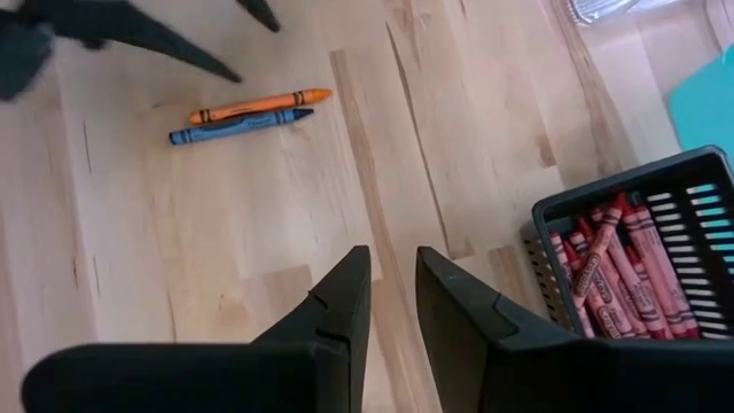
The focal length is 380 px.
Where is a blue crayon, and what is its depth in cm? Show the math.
Location: (208, 132)
Edges: (170, 140), (313, 110)
Apparent span = sqrt((313 - 170)^2 + (140 - 110)^2) = 146 px
Real span ≈ 9.2 cm
Depth = focal length * real span / apparent span = 380 * 9.2 / 146 = 23.9 cm
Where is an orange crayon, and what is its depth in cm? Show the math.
Location: (310, 96)
Edges: (189, 119), (330, 93)
Apparent span = sqrt((330 - 189)^2 + (119 - 93)^2) = 143 px
Real span ≈ 9.1 cm
Depth = focal length * real span / apparent span = 380 * 9.1 / 143 = 24.2 cm
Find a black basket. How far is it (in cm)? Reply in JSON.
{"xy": [684, 187], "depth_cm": 21.6}
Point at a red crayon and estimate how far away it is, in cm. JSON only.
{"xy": [643, 212], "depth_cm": 23.6}
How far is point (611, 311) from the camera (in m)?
0.228
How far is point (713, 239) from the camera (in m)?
0.208
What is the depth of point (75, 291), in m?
0.227
